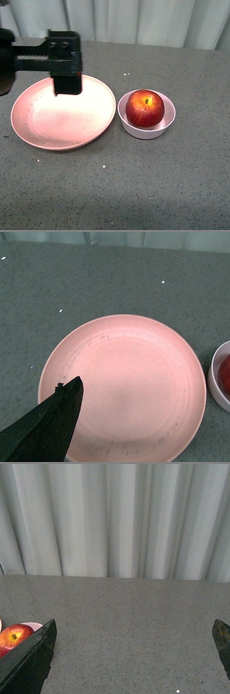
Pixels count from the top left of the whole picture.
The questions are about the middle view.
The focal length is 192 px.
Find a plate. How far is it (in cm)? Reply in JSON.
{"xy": [122, 385], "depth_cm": 27.8}
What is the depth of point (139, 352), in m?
0.307
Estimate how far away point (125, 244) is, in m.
0.464
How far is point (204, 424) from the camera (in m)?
0.269
